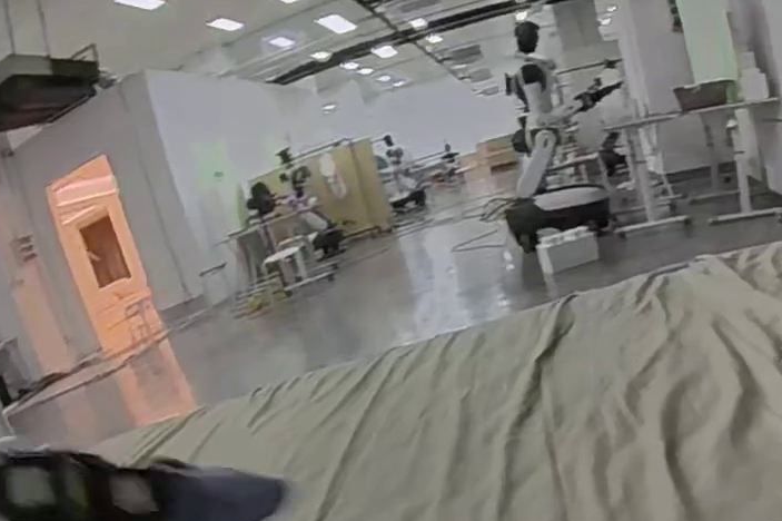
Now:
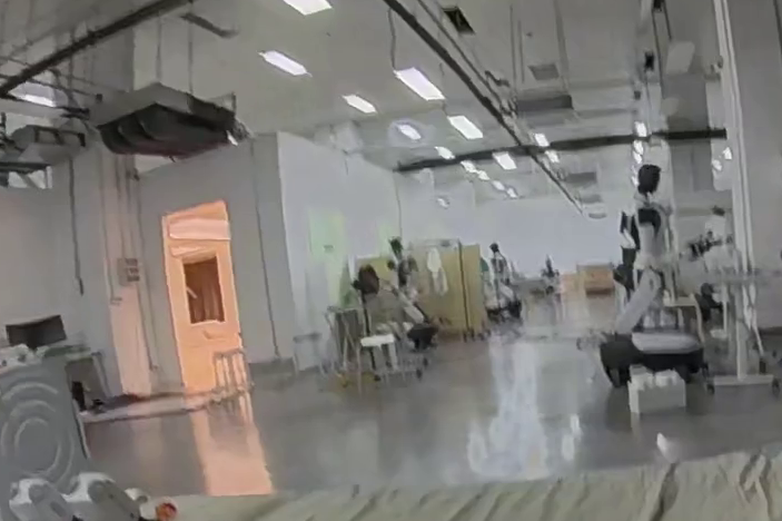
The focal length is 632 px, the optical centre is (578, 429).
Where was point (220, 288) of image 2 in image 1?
[120, 244]
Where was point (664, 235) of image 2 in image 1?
[552, 90]
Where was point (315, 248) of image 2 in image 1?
[204, 178]
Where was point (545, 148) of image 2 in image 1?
[424, 31]
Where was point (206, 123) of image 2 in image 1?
[70, 79]
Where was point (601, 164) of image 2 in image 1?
[484, 37]
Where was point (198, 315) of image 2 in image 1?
[105, 278]
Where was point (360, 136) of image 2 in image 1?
[232, 56]
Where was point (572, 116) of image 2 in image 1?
out of view
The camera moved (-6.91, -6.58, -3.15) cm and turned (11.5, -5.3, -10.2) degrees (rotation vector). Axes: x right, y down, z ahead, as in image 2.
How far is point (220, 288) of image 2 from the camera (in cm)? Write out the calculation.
In image 1: (120, 244)
Lens distortion: too large to triangulate
Depth by eye ~ 686.5 cm
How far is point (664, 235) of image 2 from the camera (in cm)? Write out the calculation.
In image 1: (552, 90)
Lens distortion: too large to triangulate
Depth by eye ~ 414.0 cm
